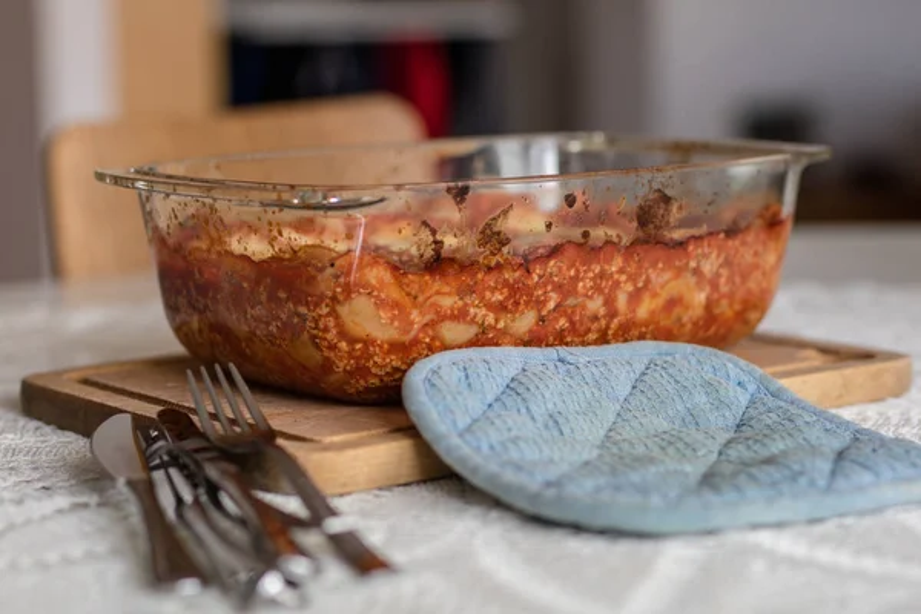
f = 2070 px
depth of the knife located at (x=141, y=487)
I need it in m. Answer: 0.799 m
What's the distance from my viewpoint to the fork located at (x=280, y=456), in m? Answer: 0.820 m
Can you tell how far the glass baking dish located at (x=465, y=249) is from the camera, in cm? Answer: 92.9 cm
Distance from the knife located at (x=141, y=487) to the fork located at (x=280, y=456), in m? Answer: 0.057 m
